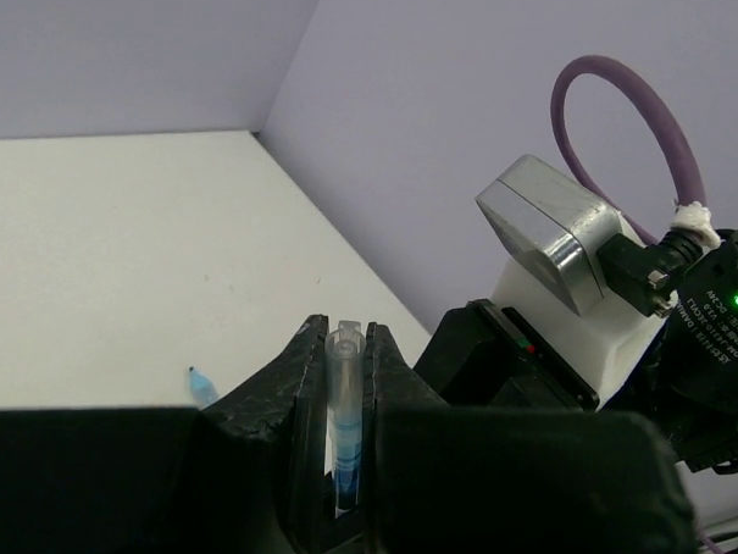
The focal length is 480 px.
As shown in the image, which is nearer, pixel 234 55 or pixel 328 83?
pixel 234 55

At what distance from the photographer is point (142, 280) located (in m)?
0.592

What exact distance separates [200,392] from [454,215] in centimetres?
46.4

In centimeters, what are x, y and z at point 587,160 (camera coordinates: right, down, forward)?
(29.1, -15.5, 63.5)

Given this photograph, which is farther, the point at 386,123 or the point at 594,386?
the point at 386,123

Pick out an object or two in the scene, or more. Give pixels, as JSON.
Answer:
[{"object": "blue pen", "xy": [344, 453]}]

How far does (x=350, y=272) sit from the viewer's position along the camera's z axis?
81.0 centimetres

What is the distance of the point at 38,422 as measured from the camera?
0.110 ft

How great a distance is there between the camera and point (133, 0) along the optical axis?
611 mm

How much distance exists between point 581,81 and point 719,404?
536 mm

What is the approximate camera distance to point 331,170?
2.935 feet

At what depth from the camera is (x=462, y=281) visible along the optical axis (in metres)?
0.793

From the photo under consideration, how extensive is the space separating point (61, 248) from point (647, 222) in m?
0.725

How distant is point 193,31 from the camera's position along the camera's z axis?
2.303 ft

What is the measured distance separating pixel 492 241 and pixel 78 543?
750 mm

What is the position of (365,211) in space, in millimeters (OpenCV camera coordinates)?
(-7, -118, 874)

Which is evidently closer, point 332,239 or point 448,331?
point 448,331

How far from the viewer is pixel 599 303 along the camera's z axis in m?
0.151
